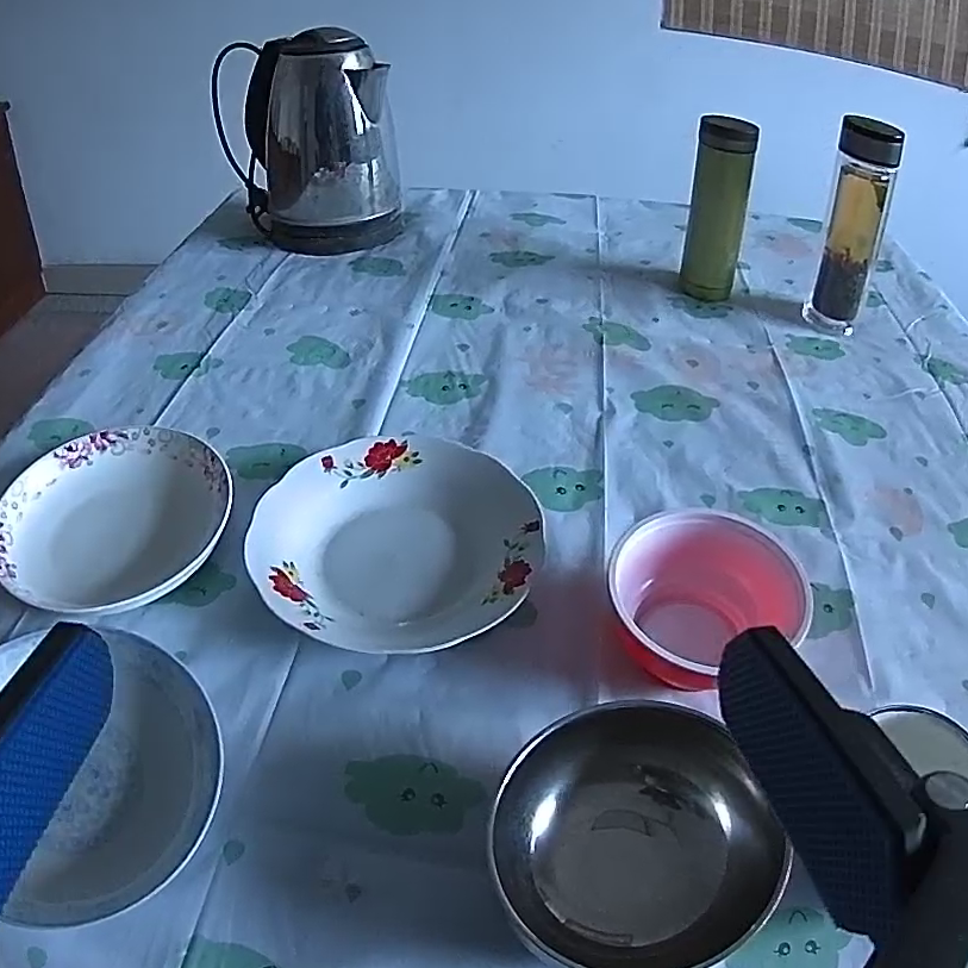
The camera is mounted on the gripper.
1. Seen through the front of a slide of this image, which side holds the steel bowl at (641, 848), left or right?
right
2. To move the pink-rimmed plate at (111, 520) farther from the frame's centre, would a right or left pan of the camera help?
right
